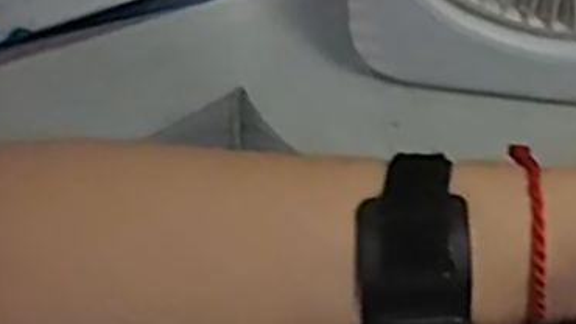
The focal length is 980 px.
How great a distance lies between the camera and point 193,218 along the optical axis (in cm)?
32.9

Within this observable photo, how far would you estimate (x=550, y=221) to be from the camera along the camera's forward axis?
1.046 feet

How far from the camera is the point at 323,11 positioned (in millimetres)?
492

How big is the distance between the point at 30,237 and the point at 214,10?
8.43 inches

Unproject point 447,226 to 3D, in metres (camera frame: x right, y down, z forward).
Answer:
(0.052, 0.021, 0.317)

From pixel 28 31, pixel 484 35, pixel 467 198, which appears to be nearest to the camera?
pixel 467 198

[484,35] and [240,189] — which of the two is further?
[484,35]

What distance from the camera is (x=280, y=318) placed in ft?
1.093

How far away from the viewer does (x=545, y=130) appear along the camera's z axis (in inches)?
17.35

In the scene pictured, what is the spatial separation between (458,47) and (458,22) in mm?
14

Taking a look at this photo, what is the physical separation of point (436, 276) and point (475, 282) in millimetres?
16

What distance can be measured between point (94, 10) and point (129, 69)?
0.167ft

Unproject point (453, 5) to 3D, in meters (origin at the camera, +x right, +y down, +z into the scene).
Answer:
(0.072, -0.068, 0.421)

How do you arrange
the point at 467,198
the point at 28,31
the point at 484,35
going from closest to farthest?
the point at 467,198 → the point at 484,35 → the point at 28,31

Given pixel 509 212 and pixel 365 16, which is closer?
pixel 509 212

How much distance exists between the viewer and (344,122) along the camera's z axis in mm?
450

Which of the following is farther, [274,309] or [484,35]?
[484,35]

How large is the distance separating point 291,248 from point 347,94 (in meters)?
0.146

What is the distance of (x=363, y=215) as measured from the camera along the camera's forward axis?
1.062 ft

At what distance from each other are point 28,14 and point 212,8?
9.7 cm

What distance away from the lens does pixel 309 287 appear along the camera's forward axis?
1.080 ft

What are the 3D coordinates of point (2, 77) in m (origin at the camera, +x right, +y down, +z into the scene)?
(-0.141, -0.042, 0.496)

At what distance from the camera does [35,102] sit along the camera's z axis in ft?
1.592
